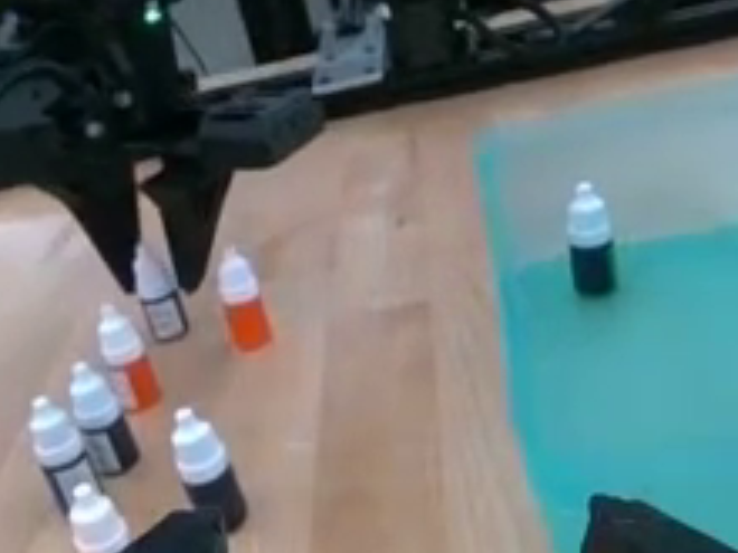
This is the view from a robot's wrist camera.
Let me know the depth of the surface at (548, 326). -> Approximately 0.465 meters
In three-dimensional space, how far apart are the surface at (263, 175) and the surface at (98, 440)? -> Approximately 0.302 meters
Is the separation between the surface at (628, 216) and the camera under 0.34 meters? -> No
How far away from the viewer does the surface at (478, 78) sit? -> Approximately 0.748 meters
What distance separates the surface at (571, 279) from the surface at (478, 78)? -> Approximately 0.296 meters
